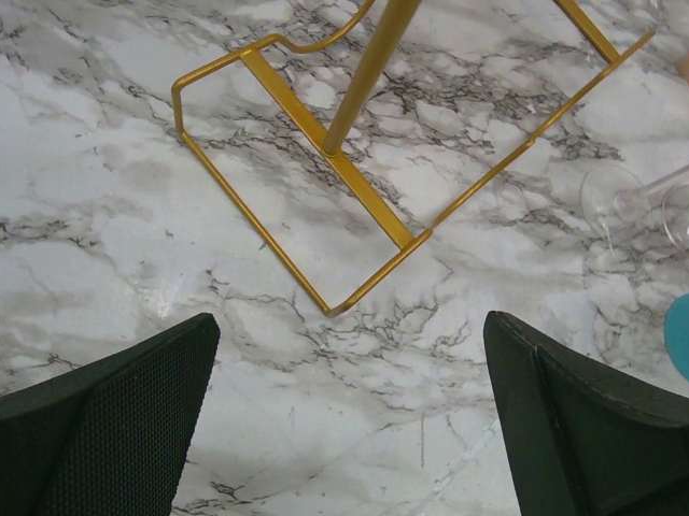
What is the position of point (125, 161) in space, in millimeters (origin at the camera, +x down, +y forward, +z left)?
(-58, 291, 133)

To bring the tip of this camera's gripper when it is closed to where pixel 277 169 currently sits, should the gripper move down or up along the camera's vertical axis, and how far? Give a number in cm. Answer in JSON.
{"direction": "up", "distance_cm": 7.9}

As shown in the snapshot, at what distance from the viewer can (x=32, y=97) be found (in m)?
0.289

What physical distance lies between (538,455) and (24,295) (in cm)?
27.2

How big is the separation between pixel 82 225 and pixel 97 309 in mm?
50

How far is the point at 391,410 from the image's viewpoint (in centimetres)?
28.7

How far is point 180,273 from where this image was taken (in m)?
0.281

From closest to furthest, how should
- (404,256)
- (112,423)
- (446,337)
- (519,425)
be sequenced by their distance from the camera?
1. (112,423)
2. (519,425)
3. (404,256)
4. (446,337)

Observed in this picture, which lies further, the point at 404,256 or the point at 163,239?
the point at 163,239

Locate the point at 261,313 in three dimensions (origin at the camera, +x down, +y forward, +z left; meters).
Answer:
(0.034, 0.285, 0.050)

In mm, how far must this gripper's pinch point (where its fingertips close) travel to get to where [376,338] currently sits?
151

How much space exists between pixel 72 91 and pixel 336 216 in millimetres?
178

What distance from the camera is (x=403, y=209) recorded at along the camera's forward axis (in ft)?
1.055

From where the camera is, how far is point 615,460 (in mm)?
69

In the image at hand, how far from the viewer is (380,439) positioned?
28.1 cm

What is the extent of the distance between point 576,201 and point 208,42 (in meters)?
0.294

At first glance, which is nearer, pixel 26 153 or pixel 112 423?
pixel 112 423

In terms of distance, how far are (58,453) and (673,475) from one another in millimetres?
89

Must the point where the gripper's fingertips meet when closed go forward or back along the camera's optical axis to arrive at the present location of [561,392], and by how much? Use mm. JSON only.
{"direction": "back", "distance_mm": 60}

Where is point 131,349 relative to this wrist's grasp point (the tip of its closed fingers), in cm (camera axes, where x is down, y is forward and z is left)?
(0.1, -3.8, 5.1)

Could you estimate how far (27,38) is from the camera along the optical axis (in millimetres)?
297

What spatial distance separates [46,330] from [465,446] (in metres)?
0.254

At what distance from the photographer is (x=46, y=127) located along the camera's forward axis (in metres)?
0.286

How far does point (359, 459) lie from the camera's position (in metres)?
0.276

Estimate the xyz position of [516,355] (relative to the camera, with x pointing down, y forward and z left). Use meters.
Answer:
(0.025, 0.116, -0.044)

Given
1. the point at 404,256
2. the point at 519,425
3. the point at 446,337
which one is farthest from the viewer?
the point at 446,337

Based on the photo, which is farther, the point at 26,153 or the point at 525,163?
the point at 525,163
